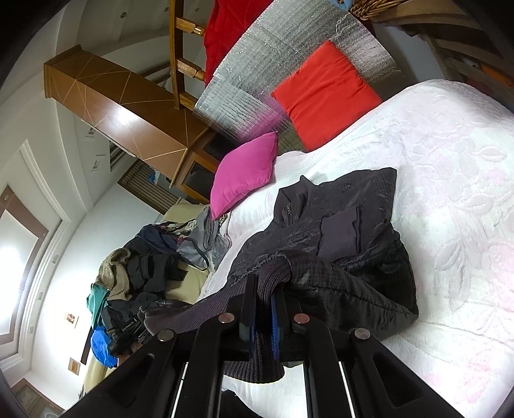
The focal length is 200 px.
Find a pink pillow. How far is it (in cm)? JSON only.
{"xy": [245, 168], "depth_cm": 76.4}
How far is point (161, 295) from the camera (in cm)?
80.8
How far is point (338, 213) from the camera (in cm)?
34.2
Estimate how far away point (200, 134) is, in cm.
104.3
